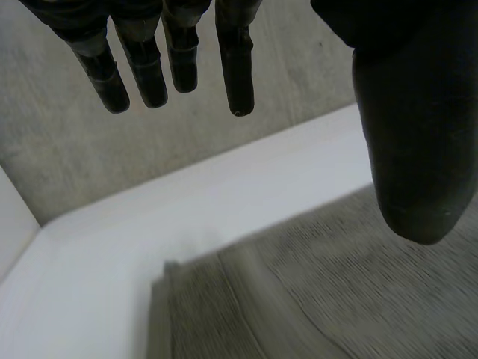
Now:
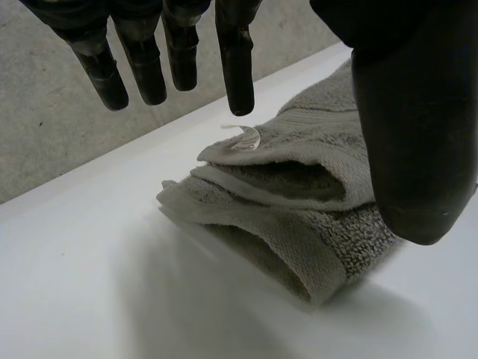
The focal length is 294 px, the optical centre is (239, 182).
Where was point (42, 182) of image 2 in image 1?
[186, 165]
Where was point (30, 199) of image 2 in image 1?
[181, 180]
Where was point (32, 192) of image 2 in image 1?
[180, 174]
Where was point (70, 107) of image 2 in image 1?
[220, 100]
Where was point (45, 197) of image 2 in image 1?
[196, 181]
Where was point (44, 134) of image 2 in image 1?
[195, 122]
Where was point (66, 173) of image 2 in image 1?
[207, 160]
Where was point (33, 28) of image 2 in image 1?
[205, 26]
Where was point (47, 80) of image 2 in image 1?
[207, 73]
